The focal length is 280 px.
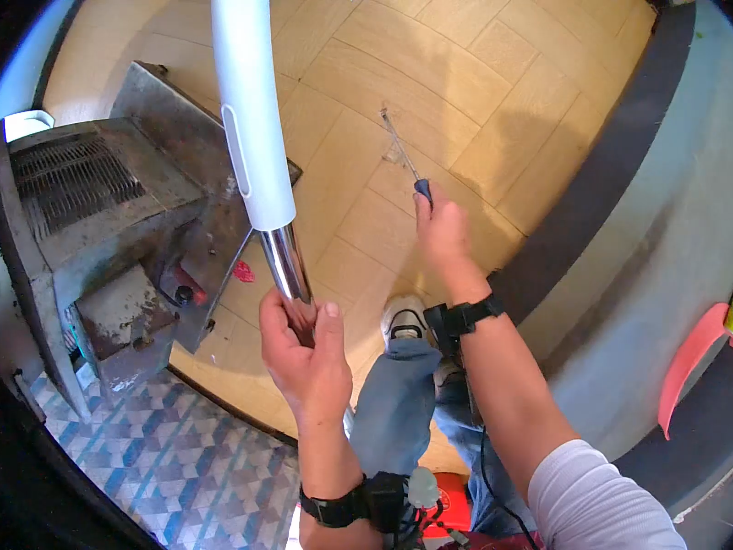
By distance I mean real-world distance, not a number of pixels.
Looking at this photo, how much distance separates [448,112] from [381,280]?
37.9 cm

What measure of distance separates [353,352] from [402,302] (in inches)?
8.18

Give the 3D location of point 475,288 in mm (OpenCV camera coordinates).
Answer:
(130, 16, 319)

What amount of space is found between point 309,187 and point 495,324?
437 millimetres

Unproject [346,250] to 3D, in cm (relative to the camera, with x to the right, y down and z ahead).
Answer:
(-4.2, -5.1, 59.6)

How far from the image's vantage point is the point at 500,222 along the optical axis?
0.521 m

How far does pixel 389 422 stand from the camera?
0.377m

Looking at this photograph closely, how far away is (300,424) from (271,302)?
104 mm

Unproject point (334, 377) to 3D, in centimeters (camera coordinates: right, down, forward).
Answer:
(-2.4, 7.6, 20.0)

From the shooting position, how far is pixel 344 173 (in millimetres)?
530

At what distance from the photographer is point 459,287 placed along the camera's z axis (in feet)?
1.077

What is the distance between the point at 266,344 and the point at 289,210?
0.104 m

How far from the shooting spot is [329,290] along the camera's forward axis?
0.645 metres

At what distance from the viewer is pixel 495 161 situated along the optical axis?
0.475 metres

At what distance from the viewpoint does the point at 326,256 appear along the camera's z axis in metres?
0.608

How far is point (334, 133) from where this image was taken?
1.631ft

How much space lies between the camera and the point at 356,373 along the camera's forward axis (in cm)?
72.8

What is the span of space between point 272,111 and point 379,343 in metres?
0.616
